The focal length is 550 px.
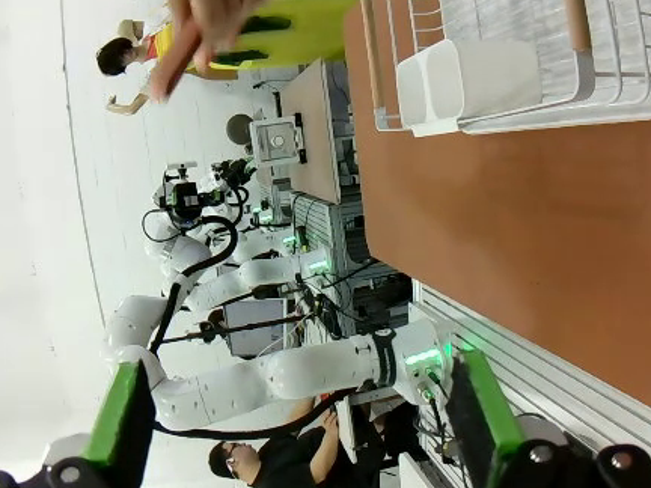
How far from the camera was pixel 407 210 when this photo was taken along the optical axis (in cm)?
108.8

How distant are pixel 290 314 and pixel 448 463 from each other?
1.865m

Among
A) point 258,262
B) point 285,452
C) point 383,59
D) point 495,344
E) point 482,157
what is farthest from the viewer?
point 285,452

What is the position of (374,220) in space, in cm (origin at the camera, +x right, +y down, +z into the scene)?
(11.6, -5.5, 129.4)

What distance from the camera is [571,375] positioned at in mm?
721

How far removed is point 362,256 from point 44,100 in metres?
4.083

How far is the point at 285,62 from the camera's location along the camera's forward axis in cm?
321.0

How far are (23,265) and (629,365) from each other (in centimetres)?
543.6

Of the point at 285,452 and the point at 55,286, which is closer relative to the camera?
the point at 285,452

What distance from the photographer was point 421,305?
1288mm

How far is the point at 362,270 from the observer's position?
2348 mm

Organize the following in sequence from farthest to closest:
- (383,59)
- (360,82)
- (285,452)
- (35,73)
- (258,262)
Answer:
(35,73) > (285,452) > (258,262) > (360,82) > (383,59)

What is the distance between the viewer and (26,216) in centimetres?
480.7

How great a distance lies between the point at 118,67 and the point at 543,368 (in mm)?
3001

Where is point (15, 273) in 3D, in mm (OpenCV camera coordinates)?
(-3042, 300, 4797)

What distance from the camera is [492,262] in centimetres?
76.6

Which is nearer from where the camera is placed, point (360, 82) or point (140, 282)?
point (360, 82)

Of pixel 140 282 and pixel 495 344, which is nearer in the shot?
pixel 495 344

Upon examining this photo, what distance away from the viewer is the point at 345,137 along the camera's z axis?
230.1 centimetres

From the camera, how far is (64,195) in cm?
492.5

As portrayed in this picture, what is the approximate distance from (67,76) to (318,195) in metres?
3.745

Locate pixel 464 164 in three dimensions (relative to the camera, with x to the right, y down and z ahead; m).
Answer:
(0.214, -0.120, 0.816)

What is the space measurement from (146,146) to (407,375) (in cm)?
463.1
